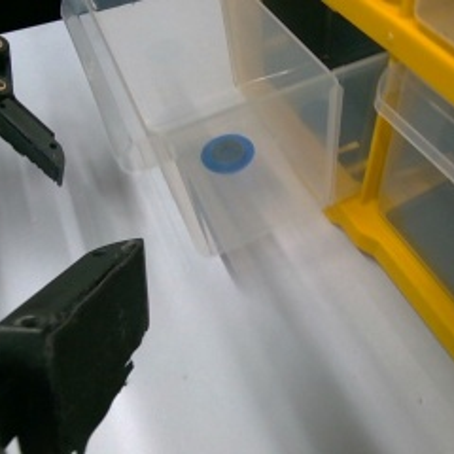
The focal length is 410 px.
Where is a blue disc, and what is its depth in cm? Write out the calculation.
Pixel: (227, 152)
Edges: (201, 154), (252, 154)
Size in the image = 252 − 201 = 51 px
Physical size ≈ 2.0 cm
Depth = focal length × physical size / size in the image = 410 × 2.0 / 51 = 16.1 cm
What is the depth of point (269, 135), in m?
0.15
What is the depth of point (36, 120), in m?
0.20
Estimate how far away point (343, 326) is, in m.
0.20
